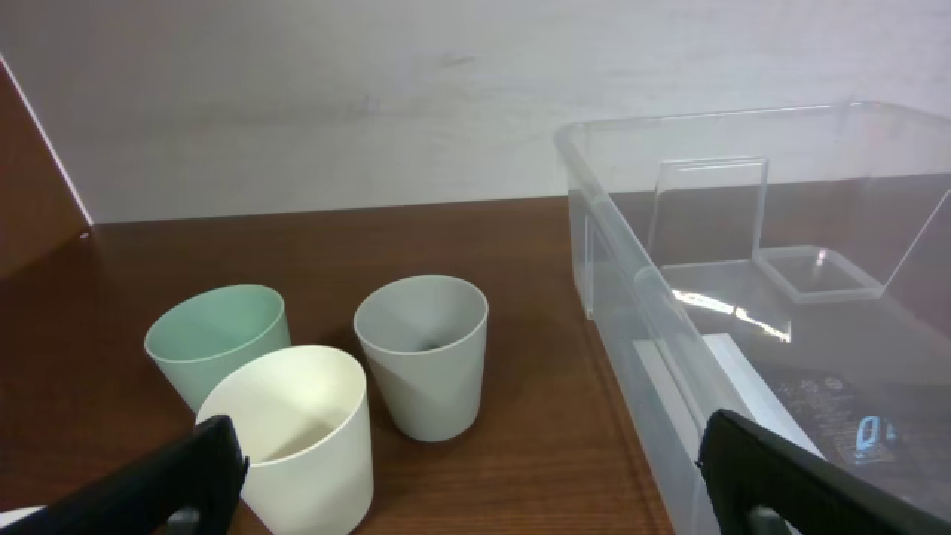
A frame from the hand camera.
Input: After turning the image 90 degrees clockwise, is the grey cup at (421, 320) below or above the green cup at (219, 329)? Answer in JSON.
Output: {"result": "below"}
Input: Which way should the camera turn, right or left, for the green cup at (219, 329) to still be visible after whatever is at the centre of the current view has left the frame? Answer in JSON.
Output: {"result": "left"}
